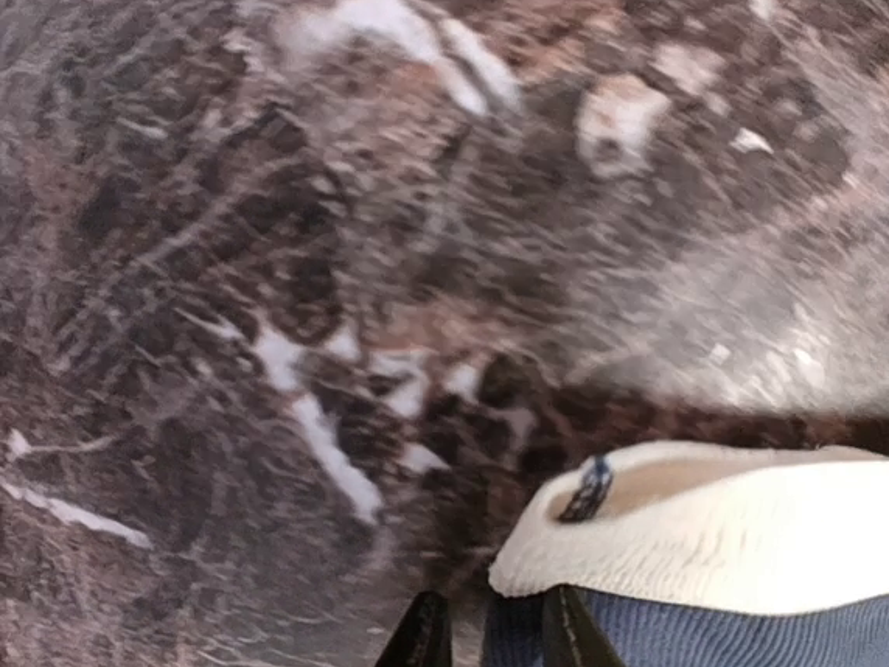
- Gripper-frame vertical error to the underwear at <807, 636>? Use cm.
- 1.6 cm down
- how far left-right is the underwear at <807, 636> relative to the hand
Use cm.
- 7.2 cm to the right
